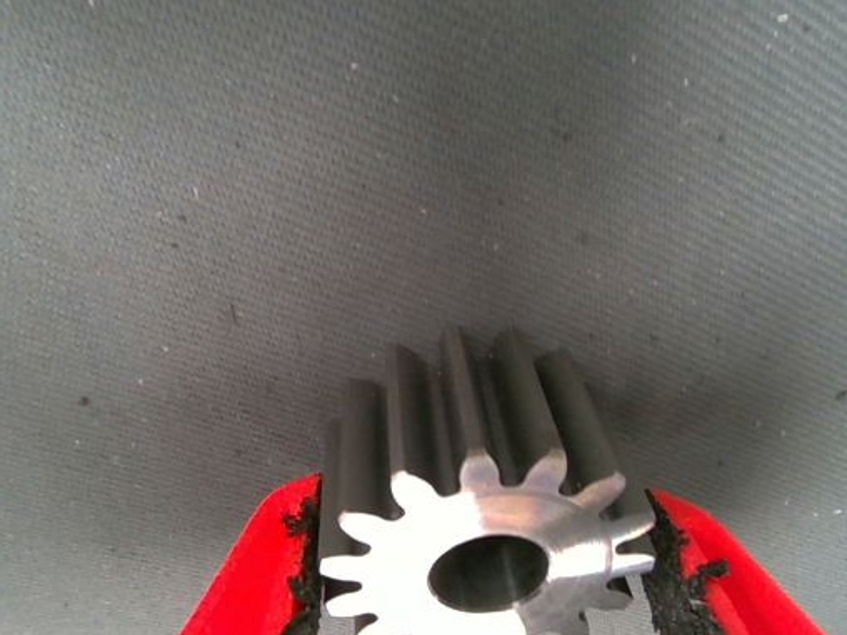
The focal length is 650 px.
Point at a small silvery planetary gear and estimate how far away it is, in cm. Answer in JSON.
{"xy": [484, 520], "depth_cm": 7.4}
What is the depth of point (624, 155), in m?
0.076
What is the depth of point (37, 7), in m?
0.063
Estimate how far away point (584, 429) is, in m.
0.080
